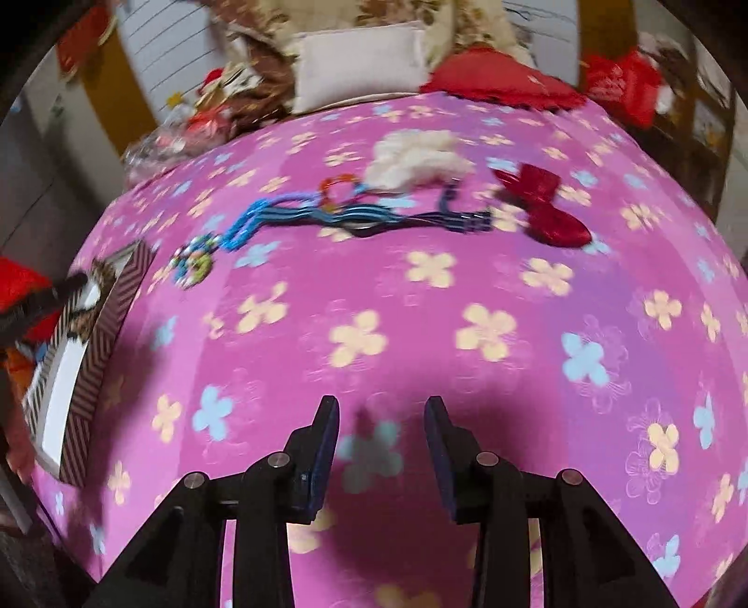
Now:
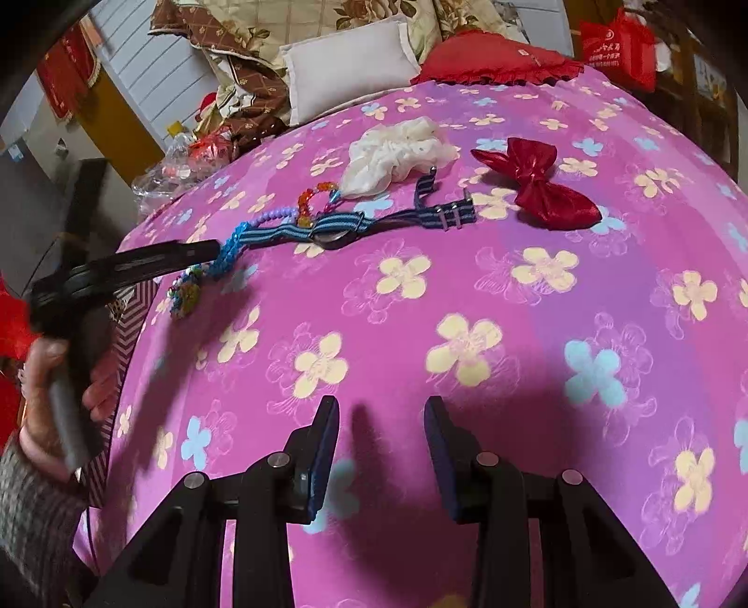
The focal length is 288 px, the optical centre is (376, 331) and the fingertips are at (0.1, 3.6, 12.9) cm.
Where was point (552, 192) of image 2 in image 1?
[555, 216]
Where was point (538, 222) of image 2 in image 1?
[541, 238]
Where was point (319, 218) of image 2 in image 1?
[347, 206]
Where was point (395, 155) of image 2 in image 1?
[423, 161]
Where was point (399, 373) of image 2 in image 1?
[433, 348]
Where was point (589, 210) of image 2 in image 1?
[583, 233]
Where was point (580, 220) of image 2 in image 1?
[575, 241]
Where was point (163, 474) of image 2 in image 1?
[168, 448]
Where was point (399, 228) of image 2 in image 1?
[424, 226]
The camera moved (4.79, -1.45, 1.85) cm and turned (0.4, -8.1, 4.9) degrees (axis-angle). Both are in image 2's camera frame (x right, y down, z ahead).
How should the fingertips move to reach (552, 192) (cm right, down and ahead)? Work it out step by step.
Same point in image 1: (555, 216)
Lens distortion: too large to triangulate
Depth by eye ≈ 15.6 cm
Right of the camera ≈ 12.2 cm
Down from the camera ≈ -9.7 cm
Offset = (right, down, depth) − fingertips = (12.2, -9.7, 15.6) − (0.1, 3.6, 12.9) = (12.1, -13.3, 2.7) cm
Would the fingertips close on that exact spot? no
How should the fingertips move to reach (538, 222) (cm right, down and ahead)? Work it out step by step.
Same point in image 1: (541, 238)
Lens distortion: too large to triangulate
Depth by eye ≈ 16.8 cm
Right of the camera ≈ 11.4 cm
Down from the camera ≈ -7.7 cm
Offset = (right, down, depth) − fingertips = (11.4, -7.7, 16.8) − (0.1, 3.6, 12.9) = (11.3, -11.3, 3.9) cm
Would the fingertips close on that exact spot? no
